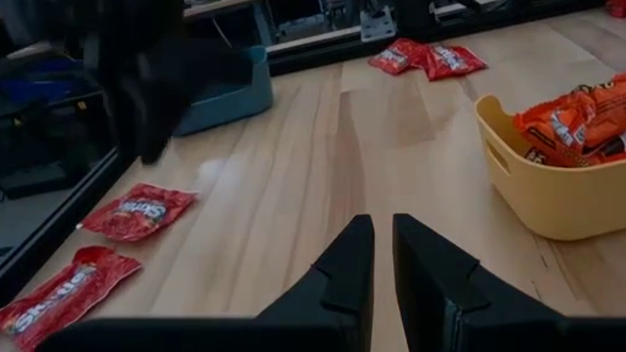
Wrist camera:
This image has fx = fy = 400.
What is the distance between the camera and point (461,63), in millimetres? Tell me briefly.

Point (461,63) sits about 444 millimetres away.

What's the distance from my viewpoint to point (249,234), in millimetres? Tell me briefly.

Roughly 307 millimetres.

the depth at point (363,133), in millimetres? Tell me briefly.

About 388 millimetres.

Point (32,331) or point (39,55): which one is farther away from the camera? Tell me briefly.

Point (39,55) is more distant.

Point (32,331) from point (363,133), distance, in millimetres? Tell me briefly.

About 298 millimetres, straight-line.

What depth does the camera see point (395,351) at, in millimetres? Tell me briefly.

Looks like 197 millimetres.

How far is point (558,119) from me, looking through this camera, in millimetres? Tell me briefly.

Looks like 205 millimetres.

